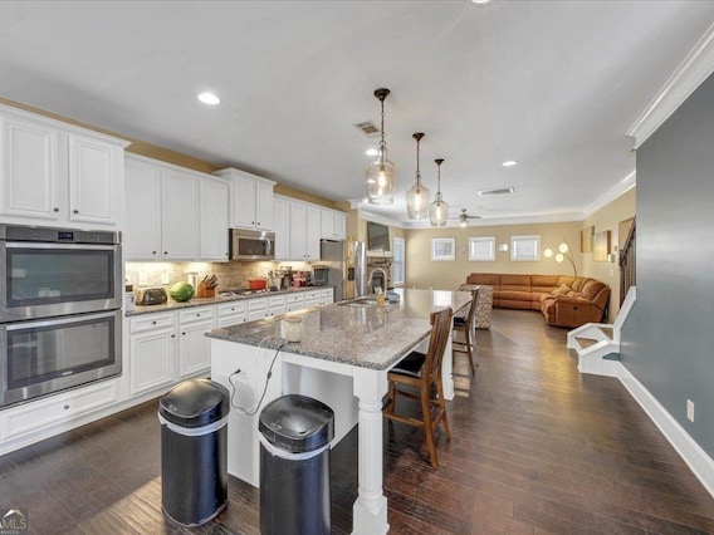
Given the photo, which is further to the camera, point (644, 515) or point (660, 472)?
point (660, 472)

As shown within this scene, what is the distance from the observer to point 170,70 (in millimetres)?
2176

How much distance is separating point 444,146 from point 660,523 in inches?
133

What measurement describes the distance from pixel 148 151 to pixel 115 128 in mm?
443

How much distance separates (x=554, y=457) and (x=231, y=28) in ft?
11.1

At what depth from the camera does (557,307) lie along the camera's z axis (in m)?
6.34

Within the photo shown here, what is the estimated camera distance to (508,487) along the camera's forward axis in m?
1.94

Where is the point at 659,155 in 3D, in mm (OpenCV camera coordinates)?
(2515, -937, 2726)

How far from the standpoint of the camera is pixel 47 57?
6.58ft

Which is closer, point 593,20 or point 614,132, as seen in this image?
point 593,20

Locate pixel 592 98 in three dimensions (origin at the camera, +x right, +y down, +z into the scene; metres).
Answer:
(1.86, -1.34, 2.58)

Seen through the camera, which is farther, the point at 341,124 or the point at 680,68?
the point at 341,124

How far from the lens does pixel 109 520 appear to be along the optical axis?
1.65 meters

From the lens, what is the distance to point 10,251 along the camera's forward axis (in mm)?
2160

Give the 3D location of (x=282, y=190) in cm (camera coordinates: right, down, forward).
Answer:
(-128, -132, 548)

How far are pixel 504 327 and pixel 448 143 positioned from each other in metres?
4.36

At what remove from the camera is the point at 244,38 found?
1865 mm

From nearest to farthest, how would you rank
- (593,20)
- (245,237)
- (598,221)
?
(593,20)
(245,237)
(598,221)

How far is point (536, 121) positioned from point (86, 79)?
144 inches

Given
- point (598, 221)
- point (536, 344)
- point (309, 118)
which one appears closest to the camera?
point (309, 118)

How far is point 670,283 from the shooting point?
8.34 feet

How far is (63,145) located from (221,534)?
9.37 feet

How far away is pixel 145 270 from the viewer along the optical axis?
11.4ft
